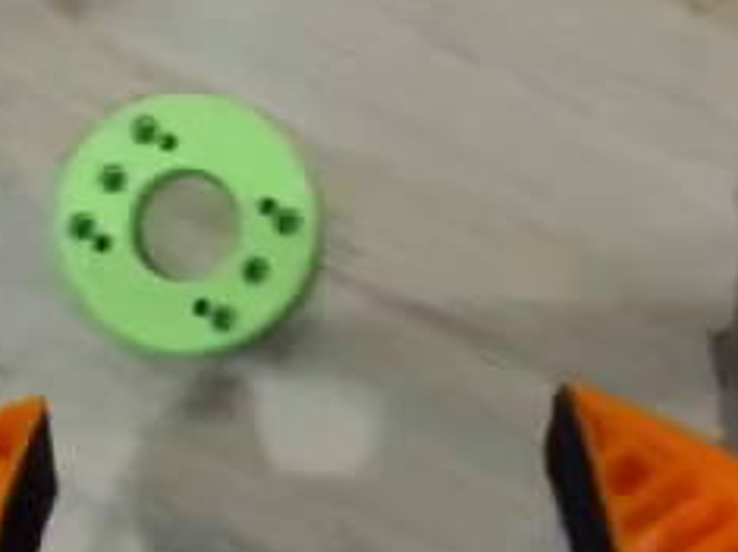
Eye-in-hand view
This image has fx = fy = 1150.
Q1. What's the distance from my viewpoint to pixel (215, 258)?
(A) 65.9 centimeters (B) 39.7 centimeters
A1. B

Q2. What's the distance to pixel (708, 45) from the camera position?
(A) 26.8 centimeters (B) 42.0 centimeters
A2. B

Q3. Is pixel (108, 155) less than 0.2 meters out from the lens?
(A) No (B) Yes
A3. A

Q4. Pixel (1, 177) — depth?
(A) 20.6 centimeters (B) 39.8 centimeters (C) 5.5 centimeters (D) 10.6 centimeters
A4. B

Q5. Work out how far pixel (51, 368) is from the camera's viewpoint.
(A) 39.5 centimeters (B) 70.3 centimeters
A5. A

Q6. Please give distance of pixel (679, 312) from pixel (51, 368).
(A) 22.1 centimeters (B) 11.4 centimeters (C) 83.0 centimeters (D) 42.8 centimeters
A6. A

